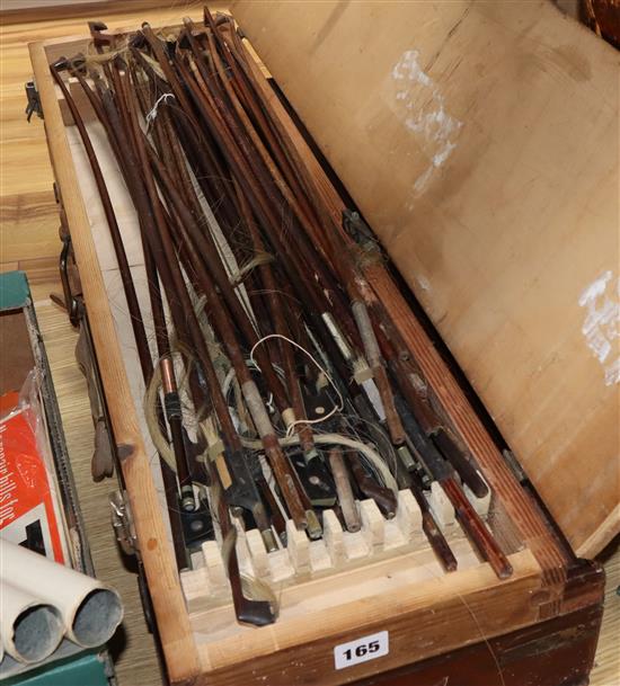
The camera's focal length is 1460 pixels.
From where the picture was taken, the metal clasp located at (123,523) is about 1.23 m away.
